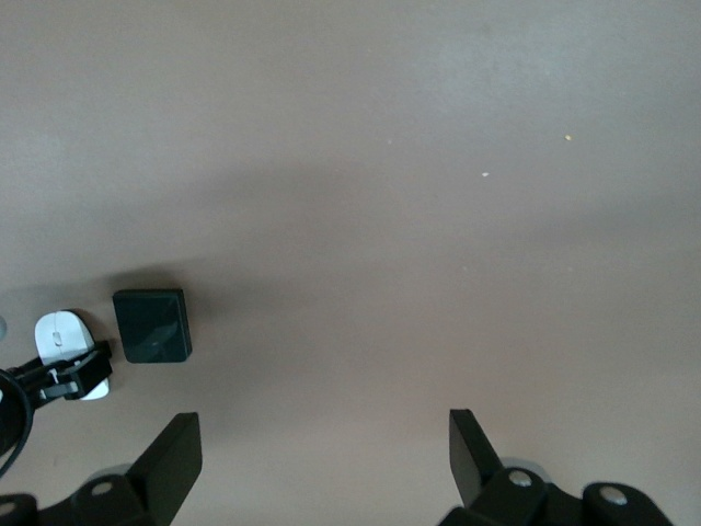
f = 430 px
quick check: the white mouse at (61, 334) left or right of the tool tip
left
The white mouse at (61, 334) is how far from the camera?
about 18.1 inches
